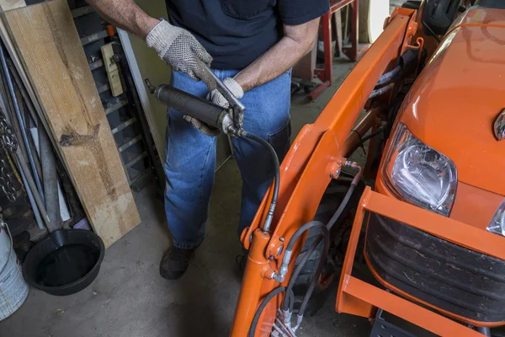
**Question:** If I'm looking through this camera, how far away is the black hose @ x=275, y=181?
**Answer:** 6.2 feet

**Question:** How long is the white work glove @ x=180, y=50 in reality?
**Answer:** 0.9 feet

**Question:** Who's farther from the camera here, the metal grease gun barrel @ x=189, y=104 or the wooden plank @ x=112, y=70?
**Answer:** the wooden plank

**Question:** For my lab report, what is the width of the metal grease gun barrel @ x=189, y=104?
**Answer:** 0.2 feet

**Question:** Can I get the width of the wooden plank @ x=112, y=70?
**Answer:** 0.2 feet

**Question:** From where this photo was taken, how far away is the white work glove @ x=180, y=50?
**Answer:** 6.7 feet

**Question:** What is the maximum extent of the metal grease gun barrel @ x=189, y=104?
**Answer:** 1.0 feet

